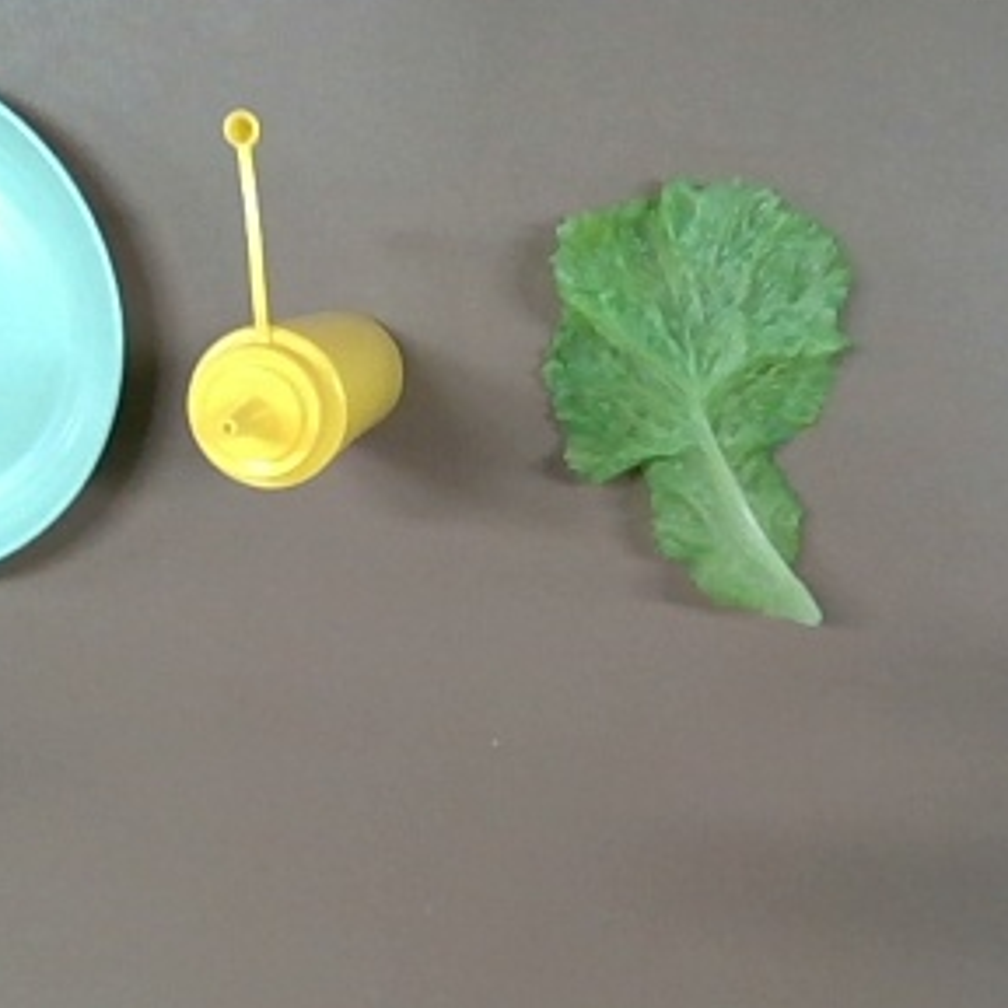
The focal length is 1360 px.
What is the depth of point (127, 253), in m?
0.53
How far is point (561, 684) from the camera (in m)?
0.56
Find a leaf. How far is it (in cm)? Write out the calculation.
Position in the image: (701, 344)
Opposite edges: (684, 560), (710, 183)
Size in the image = sqrt((710 - 684)**2 + (560 - 183)**2) = 378 px
Physical size ~ 14.0 cm
Depth = focal length * physical size / size in the image = 1360 * 14.0 / 378 = 50.4 cm
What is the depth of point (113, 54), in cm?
50.4
